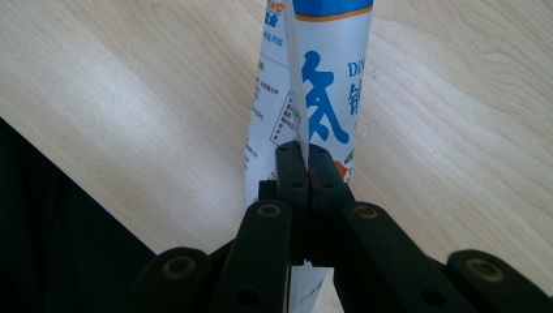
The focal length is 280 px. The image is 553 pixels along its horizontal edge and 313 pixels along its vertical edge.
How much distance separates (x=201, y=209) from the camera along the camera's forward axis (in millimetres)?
217

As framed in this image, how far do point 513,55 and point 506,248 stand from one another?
149mm

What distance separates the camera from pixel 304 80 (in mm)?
110

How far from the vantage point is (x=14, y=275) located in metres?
0.251

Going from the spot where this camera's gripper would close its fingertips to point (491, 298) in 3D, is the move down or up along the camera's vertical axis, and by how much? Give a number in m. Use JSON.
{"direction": "down", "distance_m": 0.017}

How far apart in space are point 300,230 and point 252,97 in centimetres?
14.4

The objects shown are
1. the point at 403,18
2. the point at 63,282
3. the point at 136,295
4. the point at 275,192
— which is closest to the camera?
the point at 136,295

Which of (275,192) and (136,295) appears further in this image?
(275,192)

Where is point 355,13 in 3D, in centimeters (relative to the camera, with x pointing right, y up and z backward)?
(2.8, 5.0, -9.7)

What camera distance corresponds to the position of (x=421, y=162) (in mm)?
215

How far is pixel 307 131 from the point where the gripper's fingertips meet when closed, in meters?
0.022

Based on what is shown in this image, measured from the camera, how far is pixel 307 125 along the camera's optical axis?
0.100 metres

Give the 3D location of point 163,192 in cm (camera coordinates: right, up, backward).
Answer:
(-8.5, -2.7, -21.5)

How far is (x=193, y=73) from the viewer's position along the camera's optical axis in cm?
20.6

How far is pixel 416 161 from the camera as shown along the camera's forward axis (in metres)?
0.215

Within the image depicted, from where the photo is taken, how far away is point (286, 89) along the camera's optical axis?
0.123m

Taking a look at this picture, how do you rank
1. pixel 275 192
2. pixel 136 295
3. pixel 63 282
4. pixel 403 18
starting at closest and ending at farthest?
pixel 136 295
pixel 275 192
pixel 403 18
pixel 63 282

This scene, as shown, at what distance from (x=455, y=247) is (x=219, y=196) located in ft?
0.623

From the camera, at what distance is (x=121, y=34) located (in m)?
0.203

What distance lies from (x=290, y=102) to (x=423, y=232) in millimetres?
169

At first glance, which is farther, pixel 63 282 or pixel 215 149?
pixel 63 282

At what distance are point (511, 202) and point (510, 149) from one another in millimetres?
42

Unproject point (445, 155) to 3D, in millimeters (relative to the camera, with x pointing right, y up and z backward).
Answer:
(130, 1, -215)

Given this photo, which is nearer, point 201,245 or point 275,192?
point 275,192

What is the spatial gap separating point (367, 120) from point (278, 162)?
135mm

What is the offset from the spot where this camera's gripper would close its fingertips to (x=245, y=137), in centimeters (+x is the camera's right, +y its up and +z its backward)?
(-3.1, 2.3, -10.0)

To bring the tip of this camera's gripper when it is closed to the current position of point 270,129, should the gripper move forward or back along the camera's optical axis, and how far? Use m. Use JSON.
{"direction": "forward", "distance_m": 0.025}
